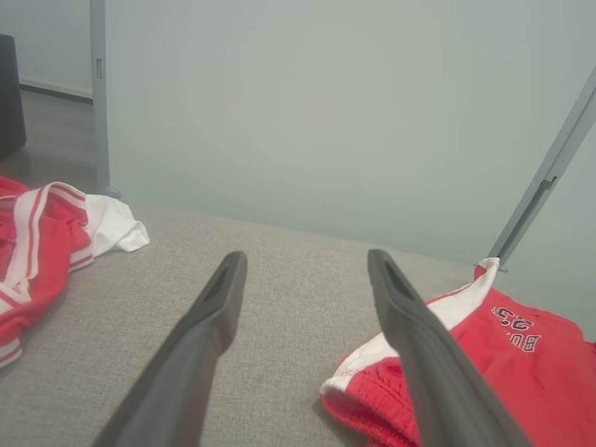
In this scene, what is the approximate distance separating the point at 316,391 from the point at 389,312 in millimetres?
151

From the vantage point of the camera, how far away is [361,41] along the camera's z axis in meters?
0.567

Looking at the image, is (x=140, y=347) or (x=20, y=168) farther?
(x=20, y=168)

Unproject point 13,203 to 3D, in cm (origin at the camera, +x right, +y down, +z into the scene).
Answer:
(-22.9, -1.6, 24.8)

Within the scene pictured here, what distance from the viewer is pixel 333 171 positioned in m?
0.674

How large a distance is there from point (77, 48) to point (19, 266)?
2.773 meters

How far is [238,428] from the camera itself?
0.171 metres

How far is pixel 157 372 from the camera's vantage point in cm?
6.3

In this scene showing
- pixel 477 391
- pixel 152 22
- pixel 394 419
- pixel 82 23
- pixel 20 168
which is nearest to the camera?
pixel 477 391

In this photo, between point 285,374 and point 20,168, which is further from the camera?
point 20,168

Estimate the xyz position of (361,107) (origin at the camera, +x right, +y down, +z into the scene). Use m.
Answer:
(0.128, -0.232, 0.618)

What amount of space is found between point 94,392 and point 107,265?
0.424 ft

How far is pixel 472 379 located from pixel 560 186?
0.865m

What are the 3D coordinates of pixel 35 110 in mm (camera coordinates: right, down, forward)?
(-1614, -694, 1913)

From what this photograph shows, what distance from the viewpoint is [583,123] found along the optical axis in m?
0.622

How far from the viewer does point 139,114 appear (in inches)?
24.69

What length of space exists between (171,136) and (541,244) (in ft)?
3.043

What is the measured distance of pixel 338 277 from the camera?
13.05 inches

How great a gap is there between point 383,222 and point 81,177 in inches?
49.66

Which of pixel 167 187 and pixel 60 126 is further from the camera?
pixel 60 126

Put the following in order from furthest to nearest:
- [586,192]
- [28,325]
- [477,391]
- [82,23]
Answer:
[82,23] → [586,192] → [28,325] → [477,391]

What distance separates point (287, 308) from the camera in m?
0.266

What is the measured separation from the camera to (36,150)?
142.9 centimetres
